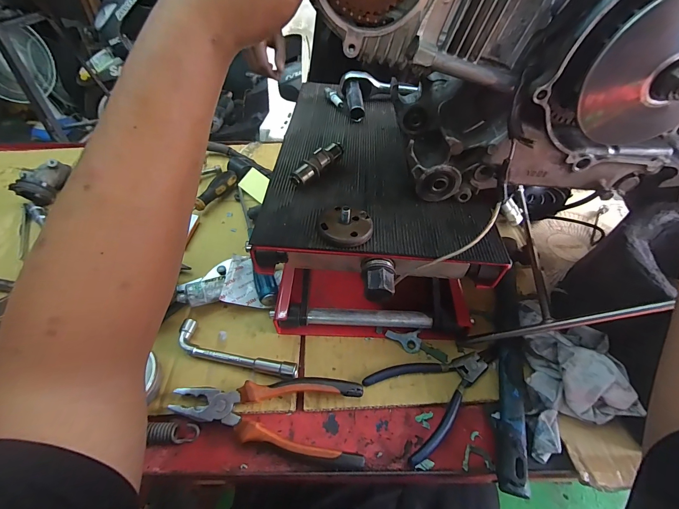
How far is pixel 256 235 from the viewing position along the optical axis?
283 millimetres

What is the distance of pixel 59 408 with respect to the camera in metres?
0.180

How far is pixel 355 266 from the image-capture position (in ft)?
0.948

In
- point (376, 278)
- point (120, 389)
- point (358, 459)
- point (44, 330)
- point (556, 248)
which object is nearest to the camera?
point (44, 330)

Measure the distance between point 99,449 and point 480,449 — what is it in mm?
322

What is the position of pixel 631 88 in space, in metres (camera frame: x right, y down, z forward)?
(0.200, -0.114, 0.216)

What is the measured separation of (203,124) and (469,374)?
0.348 meters

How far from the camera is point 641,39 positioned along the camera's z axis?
0.670 ft

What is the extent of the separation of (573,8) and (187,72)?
251mm

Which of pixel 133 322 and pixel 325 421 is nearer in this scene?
pixel 133 322

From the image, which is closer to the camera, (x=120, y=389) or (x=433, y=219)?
(x=120, y=389)

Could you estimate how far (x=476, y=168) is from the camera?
0.296m

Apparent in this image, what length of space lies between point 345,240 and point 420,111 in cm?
21.7

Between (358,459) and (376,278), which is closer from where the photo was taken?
(376,278)

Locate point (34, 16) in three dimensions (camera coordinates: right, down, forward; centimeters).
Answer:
(-125.7, -98.2, 129.6)

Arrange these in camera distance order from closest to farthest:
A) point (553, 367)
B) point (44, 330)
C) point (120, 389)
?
point (44, 330) → point (120, 389) → point (553, 367)

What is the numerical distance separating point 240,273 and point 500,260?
0.314 meters

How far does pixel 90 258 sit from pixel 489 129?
1.013ft

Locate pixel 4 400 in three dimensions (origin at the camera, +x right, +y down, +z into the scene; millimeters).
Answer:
(-186, 81, 175)

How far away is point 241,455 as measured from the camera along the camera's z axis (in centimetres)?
31.5

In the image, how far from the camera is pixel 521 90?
0.781ft

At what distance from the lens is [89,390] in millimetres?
190

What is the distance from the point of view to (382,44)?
0.791 feet
